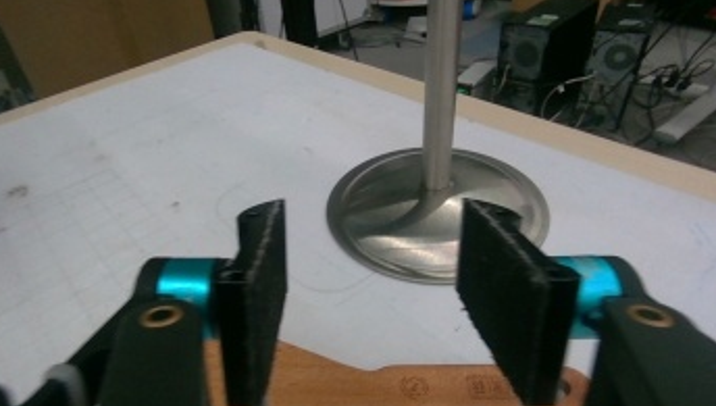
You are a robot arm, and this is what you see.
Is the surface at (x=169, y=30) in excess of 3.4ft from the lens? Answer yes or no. Yes
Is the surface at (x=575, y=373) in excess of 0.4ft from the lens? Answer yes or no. Yes
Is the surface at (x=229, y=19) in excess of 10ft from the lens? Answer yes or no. No
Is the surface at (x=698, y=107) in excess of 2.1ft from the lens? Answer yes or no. Yes
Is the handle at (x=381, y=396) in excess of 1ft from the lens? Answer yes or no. No
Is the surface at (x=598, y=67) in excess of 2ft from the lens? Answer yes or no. Yes
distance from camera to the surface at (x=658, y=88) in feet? 5.9ft
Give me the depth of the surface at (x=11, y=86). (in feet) 6.3ft
